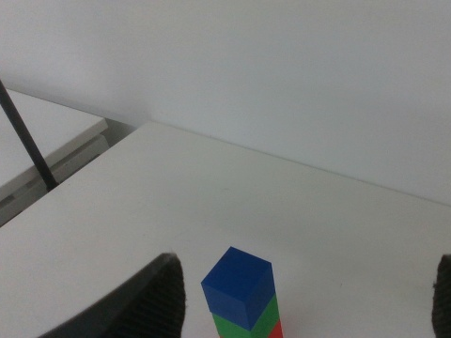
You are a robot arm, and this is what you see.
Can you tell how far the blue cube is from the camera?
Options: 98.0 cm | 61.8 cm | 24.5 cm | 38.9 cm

38.9 cm

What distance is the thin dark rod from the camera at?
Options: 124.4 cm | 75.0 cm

75.0 cm

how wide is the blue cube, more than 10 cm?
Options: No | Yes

No

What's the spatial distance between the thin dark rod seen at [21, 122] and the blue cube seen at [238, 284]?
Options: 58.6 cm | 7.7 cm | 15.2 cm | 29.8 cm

58.6 cm

